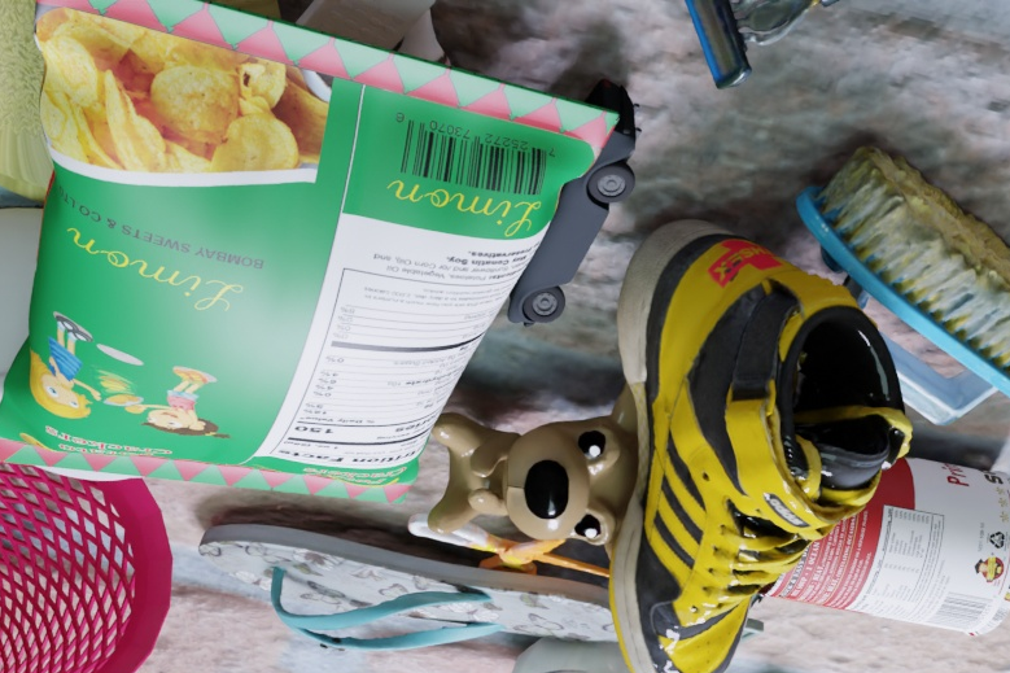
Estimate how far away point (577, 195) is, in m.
0.49
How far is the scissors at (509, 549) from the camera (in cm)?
68.5
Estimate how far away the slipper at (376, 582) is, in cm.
72.8
